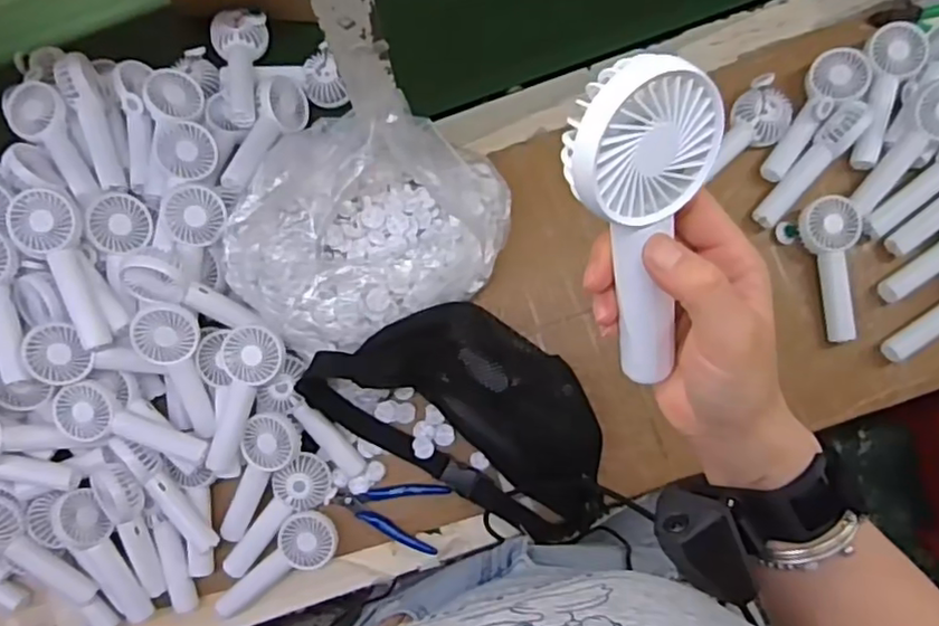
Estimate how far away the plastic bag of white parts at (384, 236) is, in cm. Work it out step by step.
Edges: (224, 236), (508, 236)
Physical size ≈ 26.0 cm
Size in the image = 508 − 224 = 284 px
Focal length ≈ 670 px
Distance = focal length × physical size ÷ size in the image = 670 × 26.0 ÷ 284 = 61.3 cm
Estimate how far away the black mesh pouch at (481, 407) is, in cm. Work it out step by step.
Edges: (317, 353), (599, 516)
Physical size ≈ 32.0 cm
Size in the image = √((599 − 317)² + (516 − 353)²) = 326 px
Distance = focal length × physical size ÷ size in the image = 670 × 32.0 ÷ 326 = 65.8 cm
